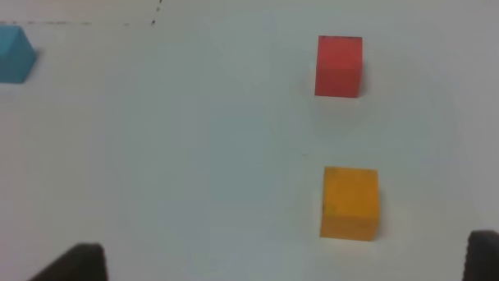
**Poking the orange block @ (350, 191) so it moves away from the image's vertical centre line: right or left side?**
Left.

**With x increasing rightward, is the step dx from the orange block @ (350, 191) to the image centre positive?**
No.

**If a finger tracing straight across the picture must touch the blue block @ (17, 52) before the red block @ (340, 52), does it start from the right or left?**
Left.

**If I drag the red block @ (340, 52) straight away from the blue block @ (17, 52), which way does it move in the image, right or left?**
Right.

